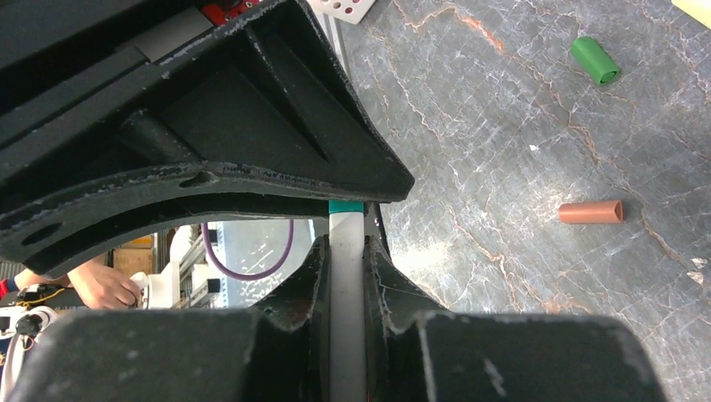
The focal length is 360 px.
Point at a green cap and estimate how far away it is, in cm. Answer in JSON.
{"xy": [600, 67], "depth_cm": 20.6}
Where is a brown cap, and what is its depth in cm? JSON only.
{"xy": [603, 211], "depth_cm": 20.0}
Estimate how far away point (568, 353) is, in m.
0.032
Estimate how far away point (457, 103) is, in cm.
29.9
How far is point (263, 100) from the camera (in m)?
0.111
